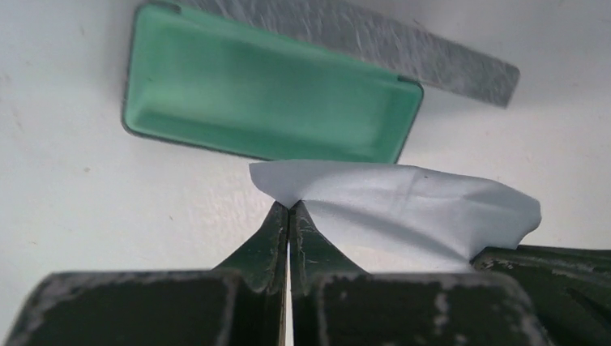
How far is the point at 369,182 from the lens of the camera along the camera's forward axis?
165 millimetres

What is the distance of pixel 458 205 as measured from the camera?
0.164 metres

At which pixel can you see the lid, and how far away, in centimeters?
(313, 27), 11.6 centimeters

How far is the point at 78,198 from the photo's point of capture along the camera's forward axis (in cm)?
20.3

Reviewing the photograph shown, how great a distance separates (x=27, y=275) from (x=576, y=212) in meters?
0.419

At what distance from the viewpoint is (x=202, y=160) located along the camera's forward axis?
0.690 ft

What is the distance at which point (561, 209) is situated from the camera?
0.973ft

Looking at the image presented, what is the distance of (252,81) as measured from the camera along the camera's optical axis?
0.648 ft

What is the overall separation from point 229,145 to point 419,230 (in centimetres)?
11.4

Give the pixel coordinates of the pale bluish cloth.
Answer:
(403, 206)

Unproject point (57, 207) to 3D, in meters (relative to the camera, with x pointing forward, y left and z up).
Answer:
(0.202, 0.148, -0.021)

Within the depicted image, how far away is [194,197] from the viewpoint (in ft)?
0.718

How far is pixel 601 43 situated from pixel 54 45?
0.336m

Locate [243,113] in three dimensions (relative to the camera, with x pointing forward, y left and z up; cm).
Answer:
(20.4, 3.7, 3.5)

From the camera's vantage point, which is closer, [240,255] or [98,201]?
[240,255]

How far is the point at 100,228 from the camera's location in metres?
0.213

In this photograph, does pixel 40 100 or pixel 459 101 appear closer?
pixel 40 100

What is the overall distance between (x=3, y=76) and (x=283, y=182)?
15.6 cm
